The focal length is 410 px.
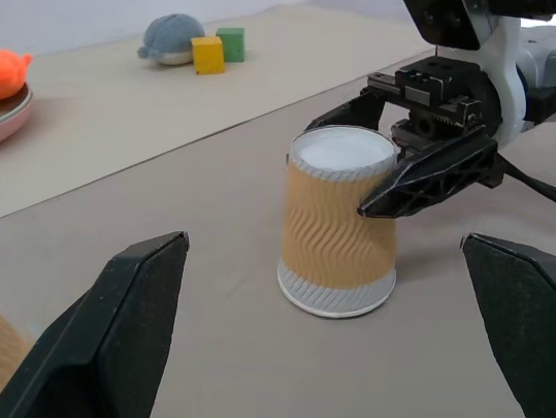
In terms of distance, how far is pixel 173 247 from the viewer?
9.4 cm

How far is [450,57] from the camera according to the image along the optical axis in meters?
0.230

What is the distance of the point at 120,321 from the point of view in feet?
0.212

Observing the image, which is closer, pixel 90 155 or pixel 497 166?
pixel 497 166

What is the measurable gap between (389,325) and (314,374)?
0.051 m

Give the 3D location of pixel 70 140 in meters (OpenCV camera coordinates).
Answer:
(-0.199, -0.065, 0.395)

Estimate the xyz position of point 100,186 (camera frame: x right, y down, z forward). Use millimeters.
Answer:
(-143, -18, 332)

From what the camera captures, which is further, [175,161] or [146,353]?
[175,161]

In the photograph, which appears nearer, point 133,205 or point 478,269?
point 478,269

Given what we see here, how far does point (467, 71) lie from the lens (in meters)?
0.212

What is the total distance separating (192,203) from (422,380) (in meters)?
0.201

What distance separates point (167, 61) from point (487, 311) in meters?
0.554

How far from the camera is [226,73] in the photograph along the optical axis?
1.812 ft

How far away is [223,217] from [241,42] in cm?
37.5

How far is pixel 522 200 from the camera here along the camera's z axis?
302 mm

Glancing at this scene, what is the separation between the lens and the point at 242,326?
21.8 centimetres

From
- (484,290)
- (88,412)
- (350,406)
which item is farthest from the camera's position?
(350,406)

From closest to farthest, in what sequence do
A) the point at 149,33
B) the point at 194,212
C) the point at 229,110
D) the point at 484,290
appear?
the point at 484,290 < the point at 194,212 < the point at 229,110 < the point at 149,33

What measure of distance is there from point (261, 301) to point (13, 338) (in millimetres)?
121

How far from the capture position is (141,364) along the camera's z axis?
0.072 meters

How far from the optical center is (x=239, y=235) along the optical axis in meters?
0.280

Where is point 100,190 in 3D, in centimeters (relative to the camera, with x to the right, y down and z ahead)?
(-14.1, -1.5, 32.7)

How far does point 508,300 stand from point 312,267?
0.440 feet
